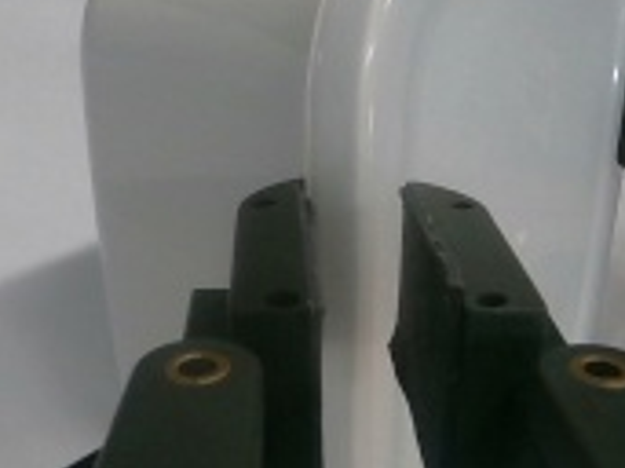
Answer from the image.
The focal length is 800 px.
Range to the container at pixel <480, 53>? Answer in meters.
Maybe 0.155 m.
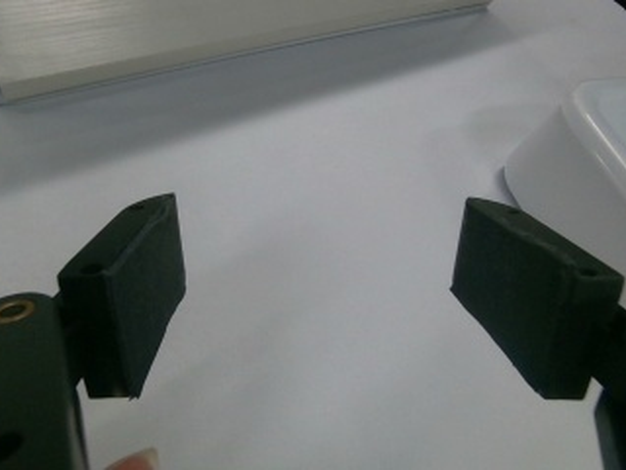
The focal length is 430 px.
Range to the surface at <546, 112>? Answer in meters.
Maybe 0.334 m.
